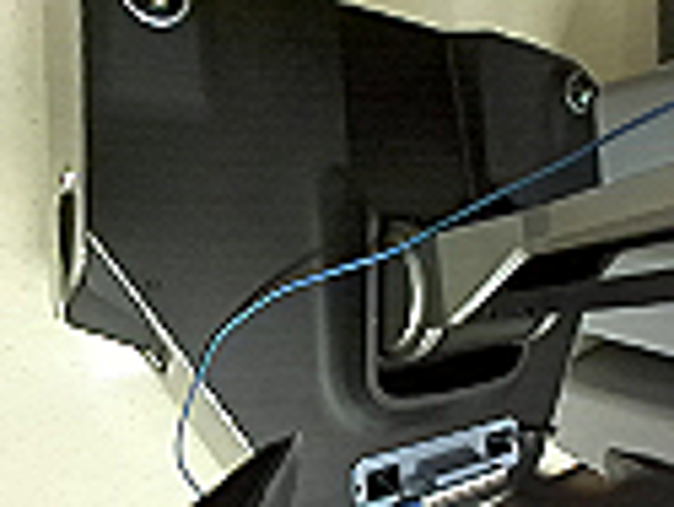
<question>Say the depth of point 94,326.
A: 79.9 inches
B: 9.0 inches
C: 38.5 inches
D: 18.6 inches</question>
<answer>D</answer>
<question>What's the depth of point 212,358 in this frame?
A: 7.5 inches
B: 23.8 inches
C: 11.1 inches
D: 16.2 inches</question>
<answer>D</answer>
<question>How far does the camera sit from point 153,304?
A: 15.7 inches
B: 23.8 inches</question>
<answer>A</answer>
